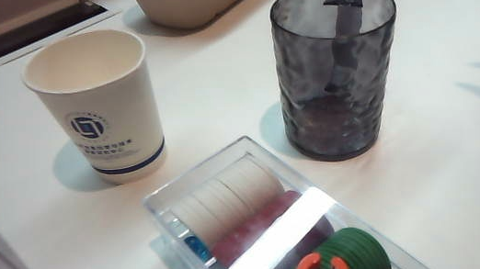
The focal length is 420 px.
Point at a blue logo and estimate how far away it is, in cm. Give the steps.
Location: (87, 127)
Edge pixels: (72, 127), (102, 127)
Apparent size = 102 - 72 = 30 px
Actual size: about 1.8 cm
Distance = focal length * actual size / apparent size = 420 * 1.8 / 30 = 25.2 cm
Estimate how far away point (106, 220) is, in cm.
27.5
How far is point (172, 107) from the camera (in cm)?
35.5
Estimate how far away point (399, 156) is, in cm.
29.7
